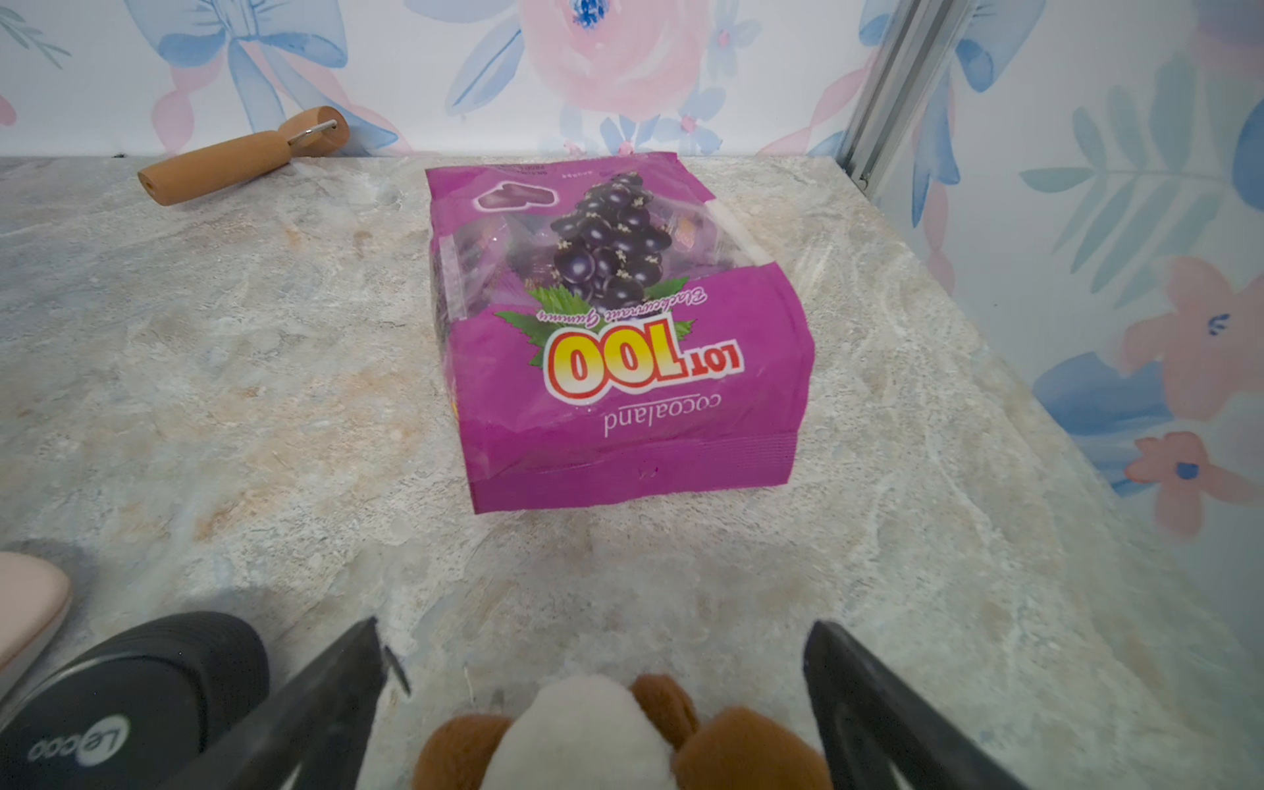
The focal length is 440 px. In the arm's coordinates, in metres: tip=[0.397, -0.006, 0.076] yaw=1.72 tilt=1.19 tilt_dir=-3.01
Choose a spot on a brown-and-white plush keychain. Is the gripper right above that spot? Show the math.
Brown-and-white plush keychain: pixel (602, 738)
Where the gripper would land: (600, 685)
Error right in the image ≈ 0.000 m
Error up in the image ≈ -0.012 m
Image right, in the arm's axes = (cos(yaw), sin(yaw)) = (cos(1.72), sin(1.72)) = (-0.149, 0.989)
Image up, in the arm's axes = (-sin(yaw), cos(yaw)) = (-0.989, -0.149)
Move = error right × image right + error up × image up = 0.000 × (-0.149, 0.989) + (-0.012) × (-0.989, -0.149) = (0.012, 0.002) m
Goal = tip + move = (0.397, -0.006) + (0.012, 0.002) = (0.409, -0.004) m
Distance to move = √(0.012² + 0.002²) = 0.012 m
Lined up (within 0.02 m)? 0.012 < 0.02, so yes
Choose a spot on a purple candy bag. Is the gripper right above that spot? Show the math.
Purple candy bag: pixel (615, 328)
Where the gripper would land: (600, 685)
Error right in the image ≈ 0.003 m
Error up in the image ≈ 0.098 m
Image right, in the arm's axes = (cos(yaw), sin(yaw)) = (cos(1.72), sin(1.72)) = (-0.149, 0.989)
Image up, in the arm's axes = (-sin(yaw), cos(yaw)) = (-0.989, -0.149)
Move = error right × image right + error up × image up = 0.003 × (-0.149, 0.989) + 0.098 × (-0.989, -0.149) = (-0.097, -0.012) m
Goal = tip + move = (0.397, -0.006) + (-0.097, -0.012) = (0.300, -0.018) m
Distance to move = √((-0.097)² + (-0.012)²) = 0.098 m
Lined up (within 0.02 m)? 0.098 ≥ 0.02, so no
